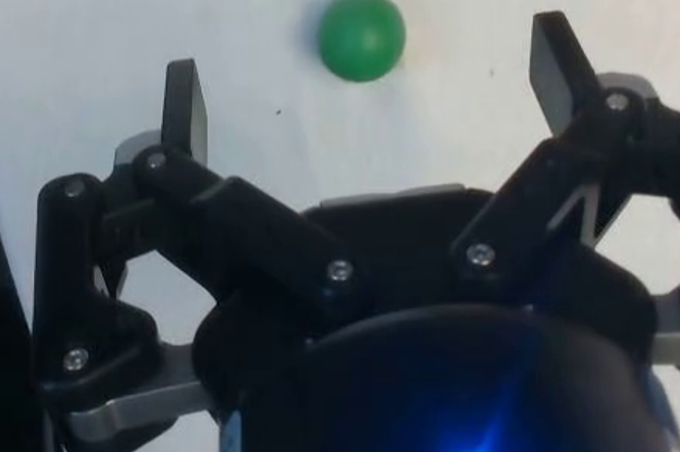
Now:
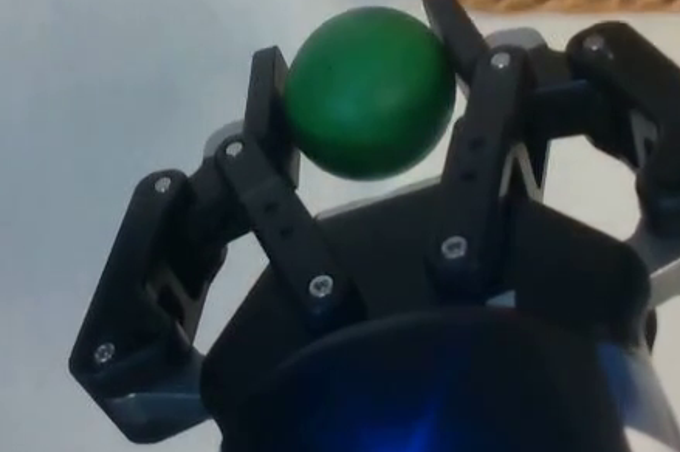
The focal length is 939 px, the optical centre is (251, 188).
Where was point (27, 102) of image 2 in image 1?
[90, 22]
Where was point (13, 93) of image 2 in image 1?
[78, 14]
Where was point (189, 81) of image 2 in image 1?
out of view
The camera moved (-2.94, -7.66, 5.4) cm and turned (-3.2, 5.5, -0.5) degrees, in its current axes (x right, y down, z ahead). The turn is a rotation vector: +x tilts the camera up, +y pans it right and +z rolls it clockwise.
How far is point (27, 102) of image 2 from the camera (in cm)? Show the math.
Match in image 1: (90, 22)
Lens distortion: small
Corrected for the turn = (90, 22) rotated by (3.2, -5.5, 0.5) degrees = (-5, -39)
Parallax in y = -39 - 102 = -141 px
Pixels from centre = -39 - 188 = -227 px
Depth = (focal length · move down - pixels from centre · move ahead) / parallax = (939 · (-7.66) - (-227) · 5.4) / (-141) = (-7192.74 - (-1225.8)) / (-141) = -5966.94 / (-141) = 42.3 cm
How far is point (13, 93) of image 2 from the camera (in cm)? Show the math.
Match in image 1: (78, 14)
Lens distortion: small
Corrected for the turn = (78, 14) rotated by (3.2, -5.5, 0.5) degrees = (-18, -48)
Parallax in y = -48 - 93 = -141 px
Pixels from centre = -48 - 188 = -236 px
Depth = (focal length · move down - pixels from centre · move ahead) / parallax = (939 · (-7.66) - (-236) · 5.4) / (-141) = (-7192.74 - (-1274.4)) / (-141) = -5918.34 / (-141) = 42.0 cm
